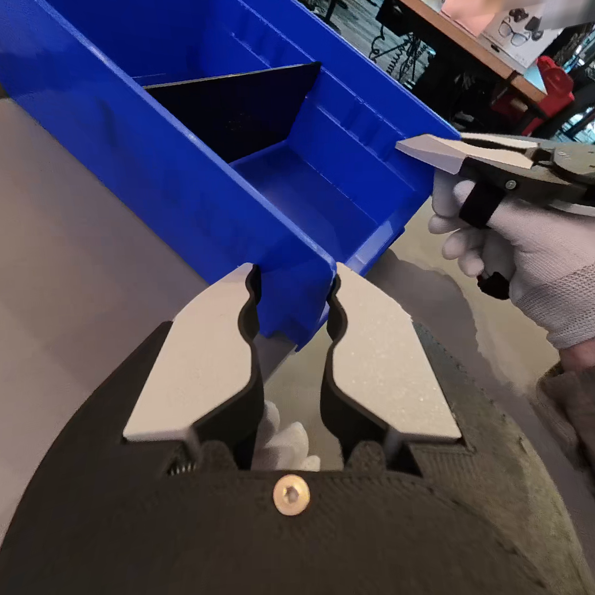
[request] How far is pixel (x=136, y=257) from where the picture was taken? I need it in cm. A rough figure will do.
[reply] 19cm.
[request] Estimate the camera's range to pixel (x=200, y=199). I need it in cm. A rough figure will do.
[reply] 14cm.
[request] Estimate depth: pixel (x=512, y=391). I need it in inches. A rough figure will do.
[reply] 10in.
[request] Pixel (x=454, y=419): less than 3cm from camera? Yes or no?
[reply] No.
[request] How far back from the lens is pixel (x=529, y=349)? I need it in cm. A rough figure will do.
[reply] 30cm.
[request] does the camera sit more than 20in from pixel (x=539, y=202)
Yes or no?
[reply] No.
